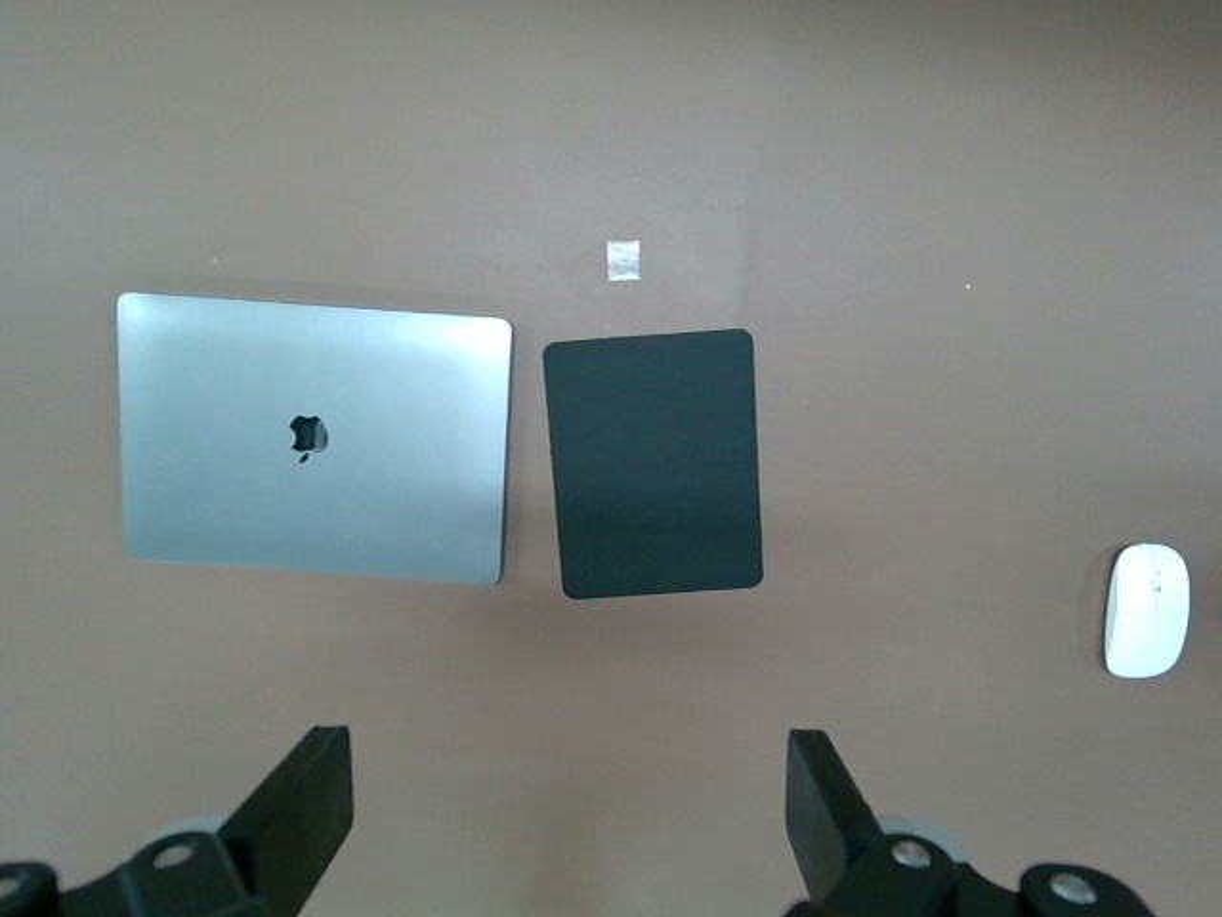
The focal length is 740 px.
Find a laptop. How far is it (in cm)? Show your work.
Pixel: (298, 438)
Edges: (120, 425), (507, 452)
Span in pixels = √((507 − 120)² + (452 − 425)²) = 388 px
Actual span ≈ 30.4 cm
Distance = focal length × actual span ÷ span in pixels = 740 × 30.4 ÷ 388 = 58.0 cm
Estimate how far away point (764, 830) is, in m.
0.637
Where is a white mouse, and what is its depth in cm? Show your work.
Pixel: (1148, 597)
Edges: (1144, 676), (1151, 544)
Span in pixels = √((1151 − 1144)² + (676 − 544)²) = 132 px
Actual span ≈ 11.0 cm
Distance = focal length × actual span ÷ span in pixels = 740 × 11.0 ÷ 132 = 61.7 cm
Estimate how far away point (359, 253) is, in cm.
56.6
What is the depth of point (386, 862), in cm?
64.2
